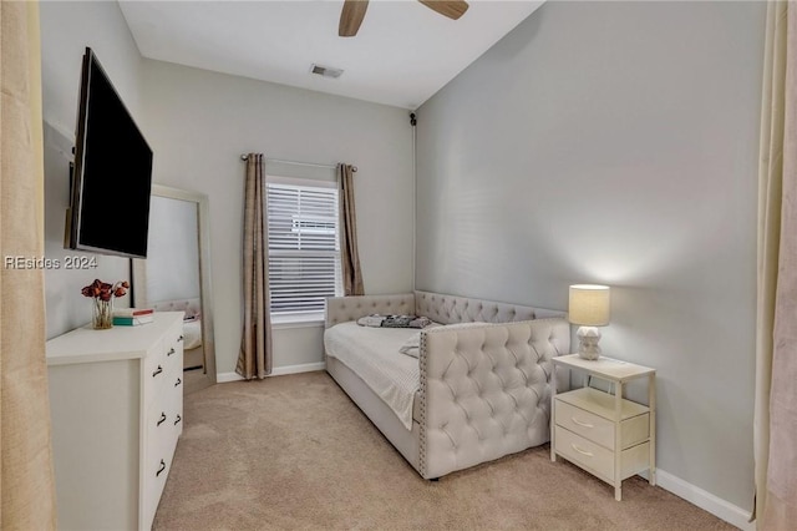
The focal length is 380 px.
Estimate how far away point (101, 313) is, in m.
1.881
